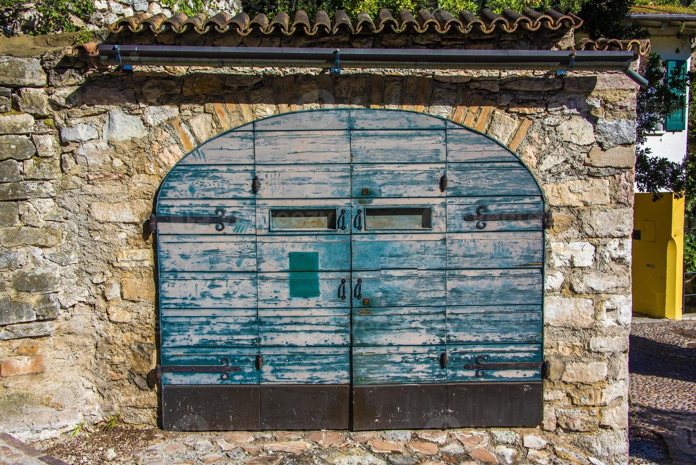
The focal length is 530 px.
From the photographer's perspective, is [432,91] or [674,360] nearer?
[432,91]

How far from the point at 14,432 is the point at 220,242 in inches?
76.4

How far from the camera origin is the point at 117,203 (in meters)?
3.84

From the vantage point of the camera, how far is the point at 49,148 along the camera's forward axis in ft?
12.4

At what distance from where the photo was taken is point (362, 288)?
12.7ft

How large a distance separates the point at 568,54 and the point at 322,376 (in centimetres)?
284

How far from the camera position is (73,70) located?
375 centimetres

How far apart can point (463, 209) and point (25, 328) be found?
3248 millimetres

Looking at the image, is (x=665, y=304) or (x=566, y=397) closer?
(x=566, y=397)

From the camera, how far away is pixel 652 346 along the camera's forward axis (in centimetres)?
729

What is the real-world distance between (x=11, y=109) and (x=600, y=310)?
175 inches

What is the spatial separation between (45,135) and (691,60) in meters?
9.71

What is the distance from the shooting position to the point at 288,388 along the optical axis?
3.90 metres

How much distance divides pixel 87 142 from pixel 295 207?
5.11 ft

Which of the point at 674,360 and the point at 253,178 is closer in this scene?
the point at 253,178

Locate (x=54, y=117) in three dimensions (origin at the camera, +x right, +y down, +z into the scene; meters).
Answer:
(-2.09, -0.82, 3.77)

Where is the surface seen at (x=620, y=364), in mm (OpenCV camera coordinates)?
(1988, 960, 3867)

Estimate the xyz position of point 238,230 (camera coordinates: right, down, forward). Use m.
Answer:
(-0.80, -0.01, 3.86)

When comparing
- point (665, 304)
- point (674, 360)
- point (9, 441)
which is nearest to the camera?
point (9, 441)

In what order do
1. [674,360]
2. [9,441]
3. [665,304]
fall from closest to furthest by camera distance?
[9,441], [674,360], [665,304]

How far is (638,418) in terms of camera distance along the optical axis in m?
4.65

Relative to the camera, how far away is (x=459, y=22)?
3514 mm

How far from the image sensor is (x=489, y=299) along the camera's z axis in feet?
12.7
